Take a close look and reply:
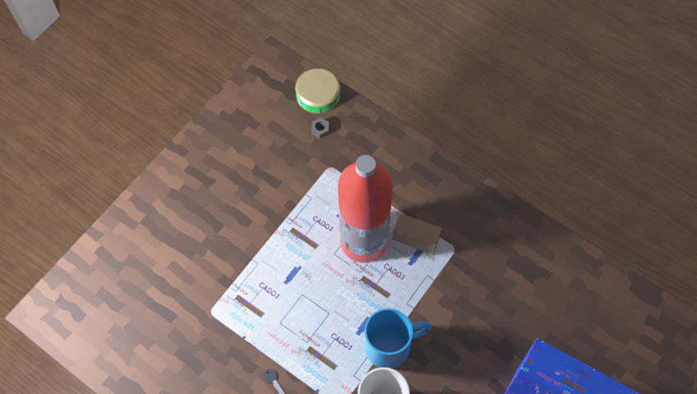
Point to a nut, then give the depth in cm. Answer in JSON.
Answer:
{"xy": [318, 123], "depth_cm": 181.4}

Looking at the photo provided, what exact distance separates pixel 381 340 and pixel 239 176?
411 mm

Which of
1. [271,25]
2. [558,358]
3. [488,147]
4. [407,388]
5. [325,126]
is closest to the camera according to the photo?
[558,358]

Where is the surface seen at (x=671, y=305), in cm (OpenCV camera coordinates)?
(56.8, 19.1, 166.9)

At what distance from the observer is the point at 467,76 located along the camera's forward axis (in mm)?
2790

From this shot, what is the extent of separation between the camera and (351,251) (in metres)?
1.67

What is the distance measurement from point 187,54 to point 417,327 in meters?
1.53

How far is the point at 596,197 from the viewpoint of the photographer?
103.38 inches

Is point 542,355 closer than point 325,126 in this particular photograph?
Yes

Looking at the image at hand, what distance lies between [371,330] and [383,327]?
2.6 cm

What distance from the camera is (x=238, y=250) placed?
67.65 inches

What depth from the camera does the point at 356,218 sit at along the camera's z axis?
5.016ft

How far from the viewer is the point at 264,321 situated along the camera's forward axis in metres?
1.66

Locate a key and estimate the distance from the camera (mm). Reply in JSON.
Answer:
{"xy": [272, 379], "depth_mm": 1617}

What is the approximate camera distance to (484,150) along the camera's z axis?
268.9cm

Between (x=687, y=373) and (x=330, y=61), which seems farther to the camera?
(x=330, y=61)

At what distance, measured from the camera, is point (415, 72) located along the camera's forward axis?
9.178ft

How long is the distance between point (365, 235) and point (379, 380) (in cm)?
24.2

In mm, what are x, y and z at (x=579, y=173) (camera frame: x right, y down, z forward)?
(647, -65, 2657)
